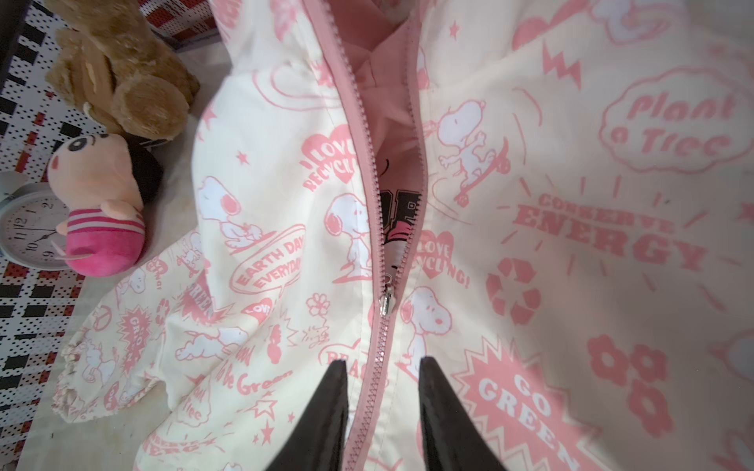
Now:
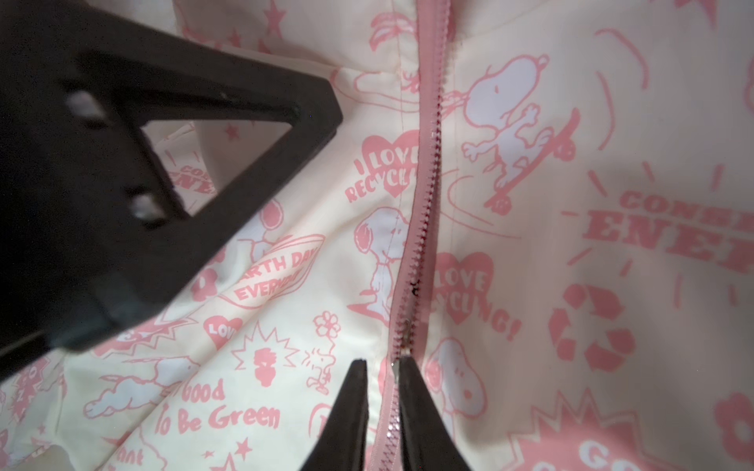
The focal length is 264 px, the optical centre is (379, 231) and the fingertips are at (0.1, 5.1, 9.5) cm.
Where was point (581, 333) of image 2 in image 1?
[508, 293]
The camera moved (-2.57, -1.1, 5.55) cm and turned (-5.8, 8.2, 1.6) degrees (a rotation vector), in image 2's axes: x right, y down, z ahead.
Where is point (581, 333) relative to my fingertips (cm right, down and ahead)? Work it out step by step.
Match in image 1: (508, 293)
Lens distortion: small
Without the rotation = (508, 293) rotated by (5.8, -8.2, -1.6) degrees = (463, 260)
Parallax in x = 463 - 581 = -118 px
Pixels from centre = 463 - 379 = 84 px
Depth = (focal length × move right - pixels from centre × move ahead) / parallax = (264 × (-2.57) - 84 × 5.55) / (-118) = (-678.48 - 466.2) / (-118) = -1144.68 / (-118) = 9.7 cm
Right of the camera ≈ 7.4 cm
Down from the camera ≈ 3.5 cm
From the fingertips = (right, down, depth) - fingertips = (7.4, 3.5, 9.7) - (0.1, 5.1, 9.5) = (7.3, -1.6, 0.2) cm
Between the fingers? no
